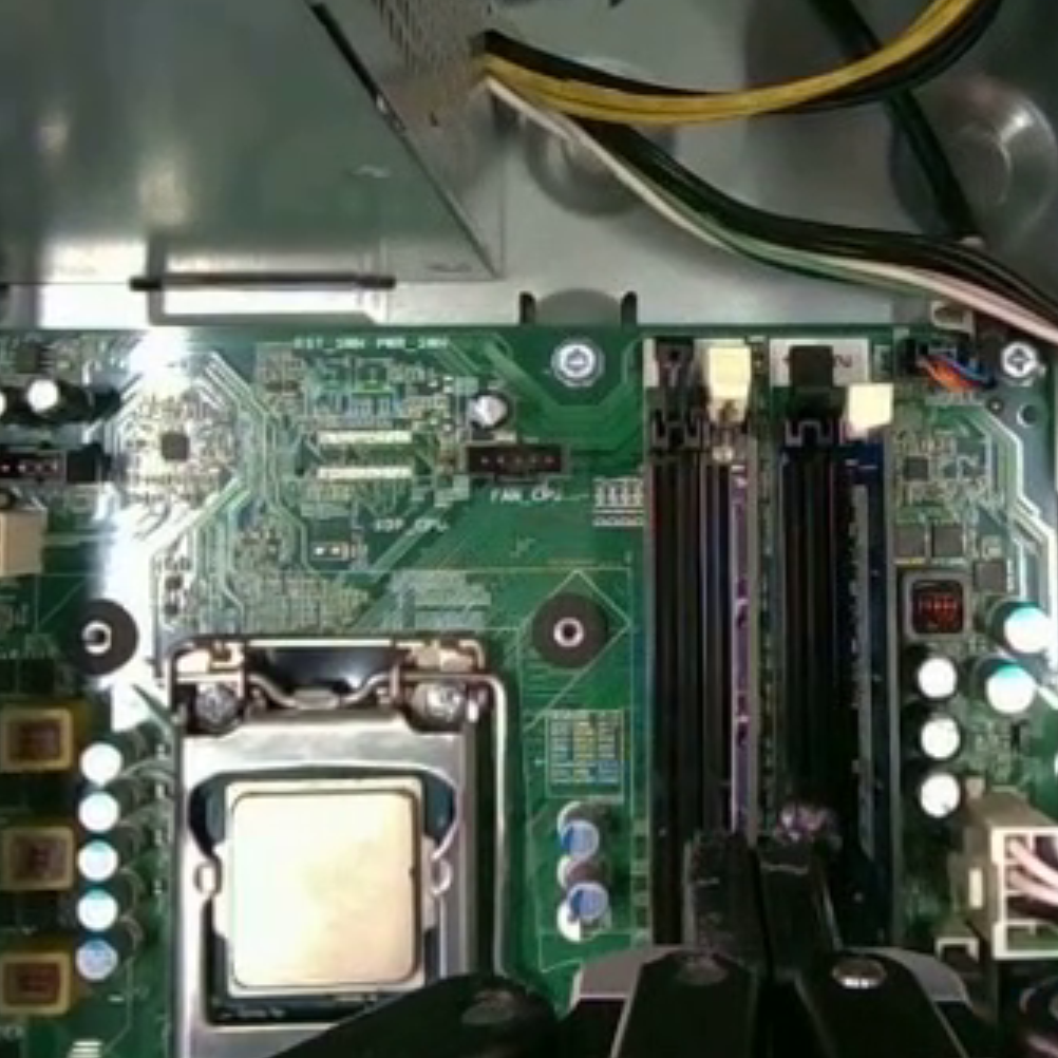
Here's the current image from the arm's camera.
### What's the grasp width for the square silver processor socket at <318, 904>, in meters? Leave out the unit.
0.031

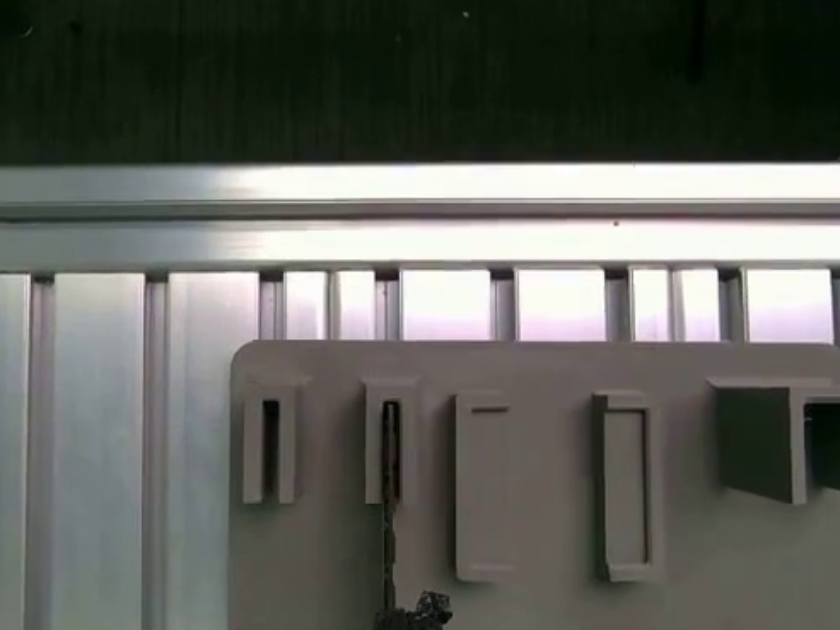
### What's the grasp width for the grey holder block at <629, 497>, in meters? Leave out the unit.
0.019

